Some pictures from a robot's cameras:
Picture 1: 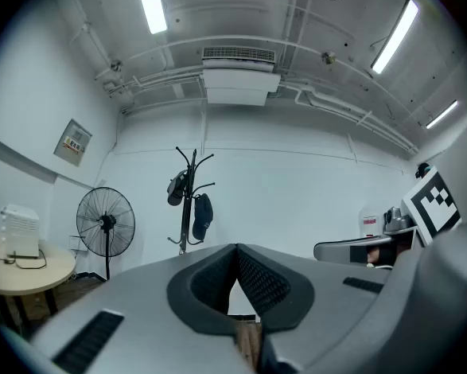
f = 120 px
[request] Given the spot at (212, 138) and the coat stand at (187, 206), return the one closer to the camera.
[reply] The coat stand at (187, 206)
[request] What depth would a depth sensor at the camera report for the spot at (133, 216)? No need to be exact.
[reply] Around 1.4 m
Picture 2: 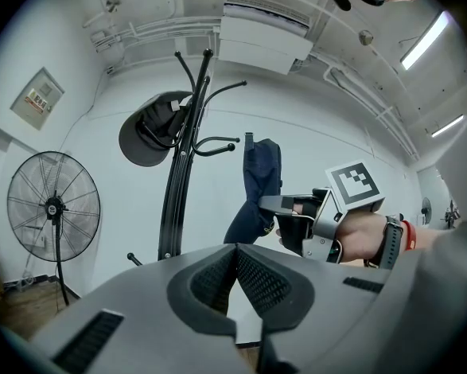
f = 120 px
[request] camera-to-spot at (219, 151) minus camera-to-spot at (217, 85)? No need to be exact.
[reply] Around -0.9 m
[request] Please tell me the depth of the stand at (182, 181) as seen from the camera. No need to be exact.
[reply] Around 0.3 m
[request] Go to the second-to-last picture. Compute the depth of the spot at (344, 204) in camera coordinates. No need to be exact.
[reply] Around 1.5 m
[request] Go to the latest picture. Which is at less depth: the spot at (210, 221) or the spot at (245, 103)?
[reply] The spot at (210, 221)
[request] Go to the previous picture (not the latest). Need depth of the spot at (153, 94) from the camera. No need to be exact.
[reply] Around 1.8 m
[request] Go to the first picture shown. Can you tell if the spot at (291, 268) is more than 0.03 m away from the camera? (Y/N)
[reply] Y
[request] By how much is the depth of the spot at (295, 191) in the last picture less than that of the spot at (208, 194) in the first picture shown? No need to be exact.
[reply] 0.5 m
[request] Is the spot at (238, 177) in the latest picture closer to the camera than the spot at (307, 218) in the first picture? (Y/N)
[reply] Y
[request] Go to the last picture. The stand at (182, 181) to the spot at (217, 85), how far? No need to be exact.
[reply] Around 1.6 m
